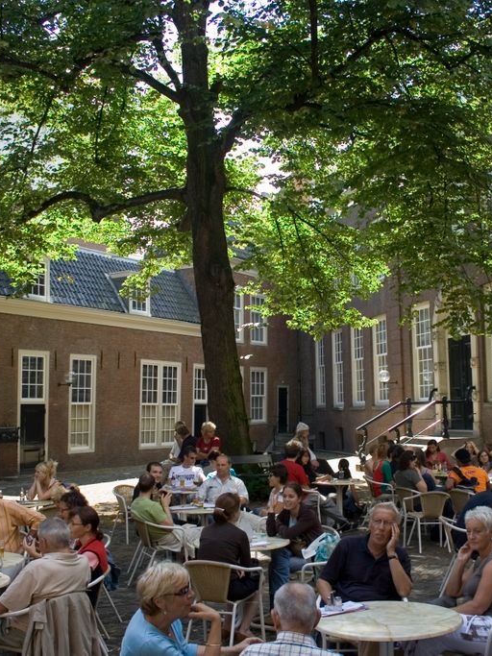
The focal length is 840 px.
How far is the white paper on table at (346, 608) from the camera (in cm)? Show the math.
Opposite edges: (320, 612), (365, 605)
Actual size ≈ 26.9 cm
Size in pixels = √((365 - 320)² + (612 - 605)²) = 46 px
Distance = focal length × actual size / size in pixels = 840 × 26.9 / 46 = 491.2 cm
